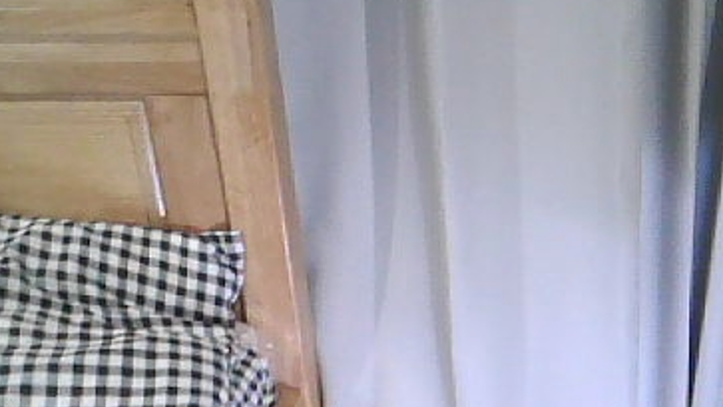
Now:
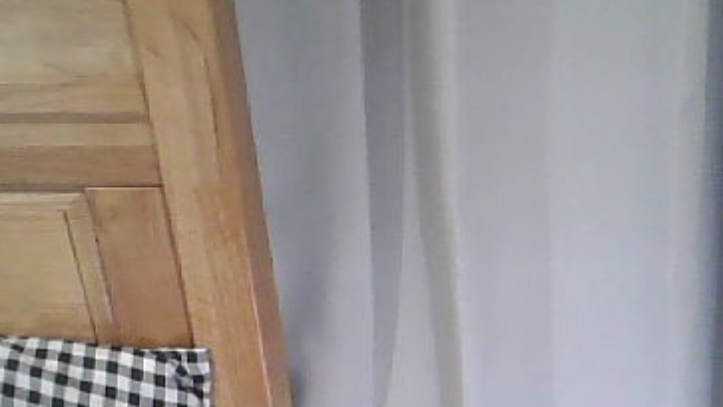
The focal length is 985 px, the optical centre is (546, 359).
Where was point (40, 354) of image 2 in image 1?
[107, 234]
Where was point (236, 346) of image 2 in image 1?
[264, 230]
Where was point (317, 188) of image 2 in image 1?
[327, 106]
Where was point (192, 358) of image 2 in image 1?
[228, 239]
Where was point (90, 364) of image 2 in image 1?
[147, 243]
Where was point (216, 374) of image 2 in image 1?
[248, 253]
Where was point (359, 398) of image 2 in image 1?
[362, 284]
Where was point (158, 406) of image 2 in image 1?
[202, 277]
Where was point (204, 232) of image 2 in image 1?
[240, 133]
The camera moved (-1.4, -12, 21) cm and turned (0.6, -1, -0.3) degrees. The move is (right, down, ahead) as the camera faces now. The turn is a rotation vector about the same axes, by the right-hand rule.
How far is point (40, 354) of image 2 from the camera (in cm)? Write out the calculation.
Same point in image 1: (107, 234)
Lens distortion: small
Without the rotation = (107, 234) rotated by (-0.6, 1, 0.3) degrees = (129, 243)
Disparity in y = 243 - 354 = -111 px
Pixels from centre = 243 - 359 = -116 px
Depth = (focal length × move down - pixels from centre × move ahead) / disparity = (985 × (-12) - (-116) × 21) / (-111) = (-11820 - (-2436)) / (-111) = -9384 / (-111) = 84.5 cm
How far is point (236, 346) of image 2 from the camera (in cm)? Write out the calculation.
Same point in image 1: (264, 230)
Lens distortion: small
Without the rotation = (264, 230) rotated by (-0.6, 1, 0.3) degrees = (284, 240)
Disparity in y = 240 - 346 = -106 px
Pixels from centre = 240 - 359 = -119 px
Depth = (focal length × move down - pixels from centre × move ahead) / disparity = (985 × (-12) - (-119) × 21) / (-106) = (-11820 - (-2499)) / (-106) = -9321 / (-106) = 87.9 cm
